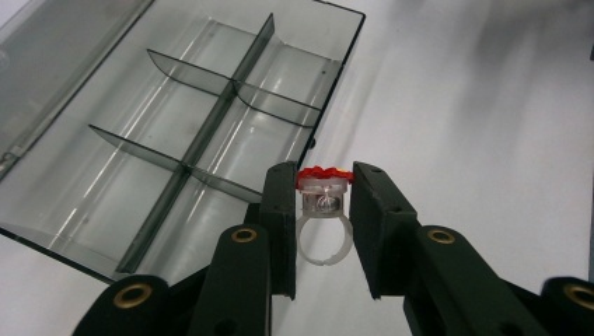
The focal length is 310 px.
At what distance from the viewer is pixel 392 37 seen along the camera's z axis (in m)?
0.231

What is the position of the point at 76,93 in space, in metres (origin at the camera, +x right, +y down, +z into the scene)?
(-0.114, -0.039, 0.156)

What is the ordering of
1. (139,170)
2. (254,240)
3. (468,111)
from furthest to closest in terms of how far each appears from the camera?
1. (468,111)
2. (139,170)
3. (254,240)

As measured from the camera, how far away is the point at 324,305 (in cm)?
16.1

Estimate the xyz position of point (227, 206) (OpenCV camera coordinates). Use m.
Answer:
(-0.041, 0.022, 0.178)

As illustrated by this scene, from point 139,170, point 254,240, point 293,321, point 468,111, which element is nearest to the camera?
point 254,240

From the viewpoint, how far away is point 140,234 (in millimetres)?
166

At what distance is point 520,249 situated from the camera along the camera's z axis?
0.572 ft

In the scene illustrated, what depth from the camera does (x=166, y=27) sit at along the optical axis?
20.0 centimetres

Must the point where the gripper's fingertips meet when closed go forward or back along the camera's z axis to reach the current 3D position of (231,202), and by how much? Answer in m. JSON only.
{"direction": "forward", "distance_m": 0.065}

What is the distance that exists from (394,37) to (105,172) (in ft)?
0.726

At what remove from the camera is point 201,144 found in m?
0.187

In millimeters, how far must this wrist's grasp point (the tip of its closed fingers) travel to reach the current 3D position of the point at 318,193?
26

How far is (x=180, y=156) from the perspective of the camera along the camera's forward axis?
0.619ft

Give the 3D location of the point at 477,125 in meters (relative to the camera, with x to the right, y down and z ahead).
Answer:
(0.121, -0.029, 0.204)

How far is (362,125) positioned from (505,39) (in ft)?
0.458

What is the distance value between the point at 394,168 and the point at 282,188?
12.4 centimetres

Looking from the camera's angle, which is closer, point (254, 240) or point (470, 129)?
point (254, 240)

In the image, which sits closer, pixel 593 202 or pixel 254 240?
pixel 254 240

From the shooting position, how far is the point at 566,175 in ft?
0.630

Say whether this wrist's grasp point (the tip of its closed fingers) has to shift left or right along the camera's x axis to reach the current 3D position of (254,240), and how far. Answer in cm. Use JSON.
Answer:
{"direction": "left", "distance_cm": 1.9}

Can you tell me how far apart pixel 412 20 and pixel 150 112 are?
0.207 m

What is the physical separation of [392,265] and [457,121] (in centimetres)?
16.5

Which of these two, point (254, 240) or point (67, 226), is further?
point (67, 226)

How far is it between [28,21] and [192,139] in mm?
167

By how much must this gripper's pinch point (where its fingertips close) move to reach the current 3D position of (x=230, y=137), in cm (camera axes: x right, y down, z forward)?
(-5.2, -2.7, 8.0)

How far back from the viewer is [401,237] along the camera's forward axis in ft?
0.240
